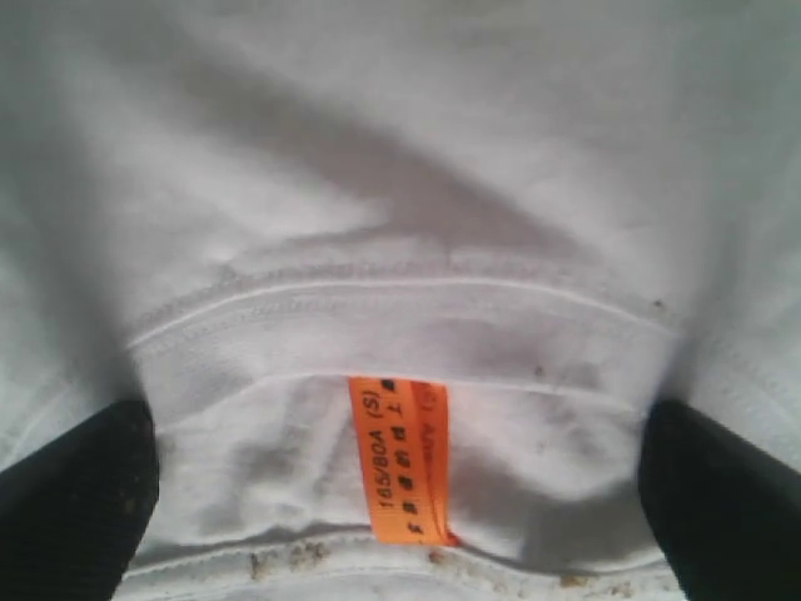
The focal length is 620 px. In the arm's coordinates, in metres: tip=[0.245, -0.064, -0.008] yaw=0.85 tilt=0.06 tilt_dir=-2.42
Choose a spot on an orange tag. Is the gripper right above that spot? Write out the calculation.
Orange tag: pixel (398, 413)
Spot straight below the gripper: (406, 447)
Error right in the image ≈ -0.002 m
Error up in the image ≈ 0.013 m
Image right, in the arm's axes = (cos(yaw), sin(yaw)) = (cos(0.85), sin(0.85)) = (0.660, 0.751)
Image up, in the arm's axes = (-sin(yaw), cos(yaw)) = (-0.751, 0.660)
Move = error right × image right + error up × image up = -0.002 × (0.660, 0.751) + 0.013 × (-0.751, 0.660) = (-0.011, 0.007) m
Target = tip + move = (0.245, -0.064) + (-0.011, 0.007) = (0.234, -0.057) m
Length of the move = √((-0.011)² + 0.007²) = 0.013 m
Lined up (within 0.02 m)? 0.013 < 0.02, so yes
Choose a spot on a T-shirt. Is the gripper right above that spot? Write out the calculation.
T-shirt: pixel (527, 205)
Spot straight below the gripper: (406, 447)
Error right in the image ≈ 0.017 m
Error up in the image ≈ 0.050 m
Image right, in the arm's axes = (cos(yaw), sin(yaw)) = (cos(0.85), sin(0.85)) = (0.660, 0.751)
Image up, in the arm's axes = (-sin(yaw), cos(yaw)) = (-0.751, 0.660)
Move = error right × image right + error up × image up = 0.017 × (0.660, 0.751) + 0.050 × (-0.751, 0.660) = (-0.026, 0.046) m
Target = tip + move = (0.245, -0.064) + (-0.026, 0.046) = (0.219, -0.018) m
Length of the move = √((-0.026)² + 0.046²) = 0.053 m
Lined up (within 0.02 m)? 0.053 ≥ 0.02, so no
